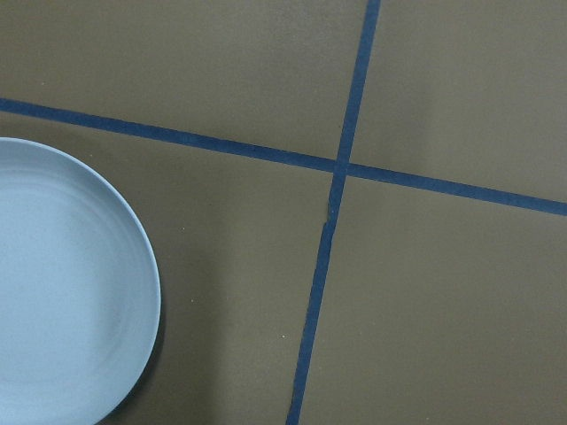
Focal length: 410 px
[request] How far is point (537,343) from where the picture was taken? Tell me briefly.
[reply] About 13.3 inches.
[request] Estimate the distance from the camera to point (17,356). Answer in a sentence.
[reply] It's 12.5 inches away.
[request] How far is point (252,396) from where the picture was taken? Tell me briefly.
[reply] Maybe 13.0 inches.
[request] I'd like the distance from the camera to point (404,285). Tell me briefly.
[reply] Approximately 13.0 inches.
[request] How far is point (404,285) to point (537,343)? Answer in a sentence.
[reply] The distance is about 4.8 inches.
